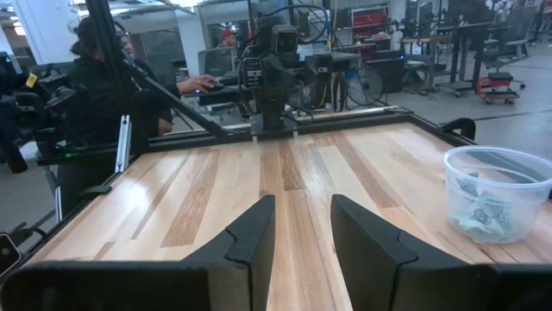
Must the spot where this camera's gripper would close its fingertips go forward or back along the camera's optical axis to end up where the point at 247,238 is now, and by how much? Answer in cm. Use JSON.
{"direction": "back", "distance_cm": 3.9}

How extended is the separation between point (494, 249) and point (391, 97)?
446.4cm

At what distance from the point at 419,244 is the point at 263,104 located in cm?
64.0

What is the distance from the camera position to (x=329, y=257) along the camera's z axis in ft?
1.063

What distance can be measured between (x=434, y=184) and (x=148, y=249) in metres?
0.436

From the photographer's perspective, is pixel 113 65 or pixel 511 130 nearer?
pixel 113 65

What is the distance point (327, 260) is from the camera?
0.320 metres

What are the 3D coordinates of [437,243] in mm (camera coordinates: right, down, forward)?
(188, 101, 325)

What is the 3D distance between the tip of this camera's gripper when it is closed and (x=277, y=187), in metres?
0.384

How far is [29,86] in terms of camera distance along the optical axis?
661 millimetres

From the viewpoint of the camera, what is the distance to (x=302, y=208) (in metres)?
0.424

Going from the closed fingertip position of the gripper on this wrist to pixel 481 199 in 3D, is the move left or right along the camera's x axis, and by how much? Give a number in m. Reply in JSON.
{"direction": "right", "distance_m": 0.205}

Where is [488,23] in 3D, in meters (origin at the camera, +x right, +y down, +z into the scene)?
(2.966, -1.858, 3.873)

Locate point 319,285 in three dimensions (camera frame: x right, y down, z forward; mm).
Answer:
(45, 133, 290)

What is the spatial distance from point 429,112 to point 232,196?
3.614 meters

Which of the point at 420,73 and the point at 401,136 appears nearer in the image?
the point at 401,136

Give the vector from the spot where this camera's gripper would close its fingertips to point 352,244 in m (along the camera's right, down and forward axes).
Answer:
(0.011, 0.007, -0.028)

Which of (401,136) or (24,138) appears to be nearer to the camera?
(401,136)

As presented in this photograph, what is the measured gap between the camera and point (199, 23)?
409.0 centimetres

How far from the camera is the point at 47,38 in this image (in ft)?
9.816

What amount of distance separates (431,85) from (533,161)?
450.3 cm

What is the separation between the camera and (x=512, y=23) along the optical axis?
12.626 feet

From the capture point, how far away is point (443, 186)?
435 mm

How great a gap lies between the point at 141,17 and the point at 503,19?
5262mm

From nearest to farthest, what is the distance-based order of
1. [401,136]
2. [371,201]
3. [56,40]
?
1. [371,201]
2. [401,136]
3. [56,40]

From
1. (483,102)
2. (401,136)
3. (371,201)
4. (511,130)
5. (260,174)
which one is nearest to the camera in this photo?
(371,201)

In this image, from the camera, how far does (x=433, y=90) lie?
422.0 centimetres
